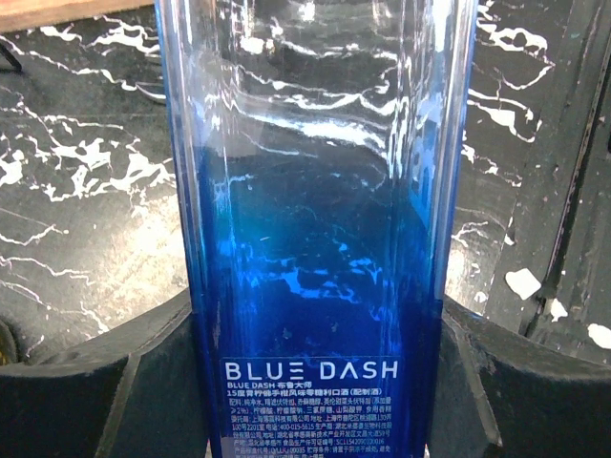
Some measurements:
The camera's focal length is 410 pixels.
<question>Which is at a greater distance from the camera, point (101, 65) or point (211, 378)?
A: point (101, 65)
B: point (211, 378)</question>
<answer>A</answer>
<question>How far from the camera would you say point (67, 314) is?
A: 12cm
B: 25cm</question>
<answer>B</answer>
<question>What is the distance between point (551, 308) and point (204, 187), measured point to point?
A: 17cm
B: 24cm
C: 12cm</question>
<answer>B</answer>
<question>Is the camera closer to point (537, 288) than to point (204, 187)?
A: Yes
B: No</question>
<answer>B</answer>
